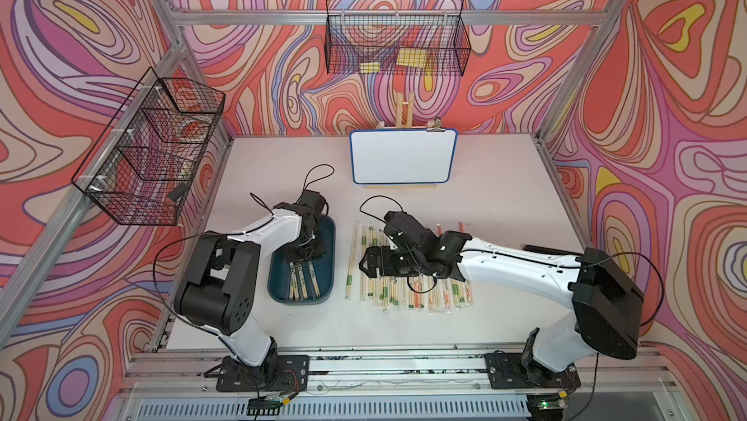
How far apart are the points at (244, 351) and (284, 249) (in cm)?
28.4
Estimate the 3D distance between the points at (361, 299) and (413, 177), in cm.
38.7
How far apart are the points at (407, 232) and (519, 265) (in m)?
0.199
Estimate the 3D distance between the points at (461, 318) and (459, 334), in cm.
3.7
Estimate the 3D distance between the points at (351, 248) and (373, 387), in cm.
33.6
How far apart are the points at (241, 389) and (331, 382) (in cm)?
19.6
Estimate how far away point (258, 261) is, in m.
0.496
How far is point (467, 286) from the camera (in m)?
0.875
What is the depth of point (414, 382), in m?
0.742
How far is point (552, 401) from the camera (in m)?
0.723
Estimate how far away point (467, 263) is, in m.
0.564
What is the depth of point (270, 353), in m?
0.669
